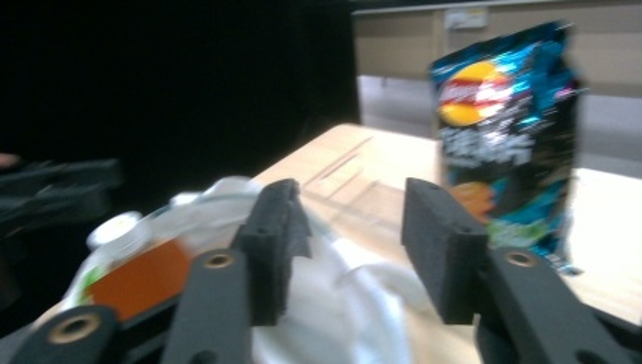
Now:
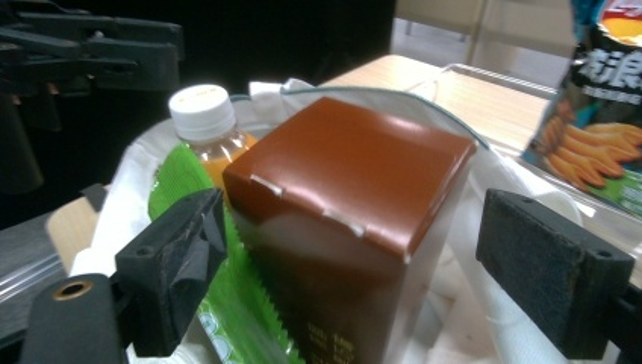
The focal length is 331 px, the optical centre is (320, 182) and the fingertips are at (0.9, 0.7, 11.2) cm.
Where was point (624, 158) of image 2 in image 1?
[481, 209]
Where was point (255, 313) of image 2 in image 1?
out of view
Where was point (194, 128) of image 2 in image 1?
[112, 252]
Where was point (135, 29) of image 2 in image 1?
[79, 173]
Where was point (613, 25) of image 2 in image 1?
[446, 110]
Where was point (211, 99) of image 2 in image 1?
[125, 226]
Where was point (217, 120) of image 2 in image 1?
[130, 241]
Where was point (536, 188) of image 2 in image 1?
[355, 263]
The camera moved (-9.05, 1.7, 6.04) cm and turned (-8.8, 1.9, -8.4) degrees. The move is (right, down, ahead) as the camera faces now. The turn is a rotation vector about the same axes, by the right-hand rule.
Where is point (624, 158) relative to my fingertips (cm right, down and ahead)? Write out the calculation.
In image 1: (481, 209)
Lens distortion: small
Without the rotation = (481, 209) rotated by (8.8, -1.9, 8.4) degrees = (465, 180)
Parallax in x = 465 - 624 = -159 px
Pixels from centre = 465 - 320 = 145 px
Depth = (focal length · move right - pixels from centre · move ahead) / parallax = (331 · (-9.05) - 145 · 6.04) / (-159) = (-2995.55 - 875.8) / (-159) = -3871.35 / (-159) = 24.3 cm
Right of the camera ≈ 22.6 cm
Down from the camera ≈ -1.8 cm
Offset = (right, down, depth) - fingertips = (22.6, -1.8, 24.3) - (0.9, 0.7, 11.2) = (21.7, -2.5, 13.1) cm
Between the fingers? no
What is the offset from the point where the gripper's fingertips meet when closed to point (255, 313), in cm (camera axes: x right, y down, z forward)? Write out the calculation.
In image 1: out of view, so can't triangulate
Estimated depth ≈ 12.2 cm
Right of the camera = (x - centre x) · depth / focal length = (255 - 320) · 12.2 / 331 = -2.4 cm
Down from the camera = (y - centre y) · depth / focal length = (313 - 182) · 12.2 / 331 = 4.8 cm
Offset = (right, down, depth) - fingertips = (-2.4, 4.8, 12.2) - (0.9, 0.7, 11.2) = (-3.3, 4.1, 1.0) cm
Between the fingers? no
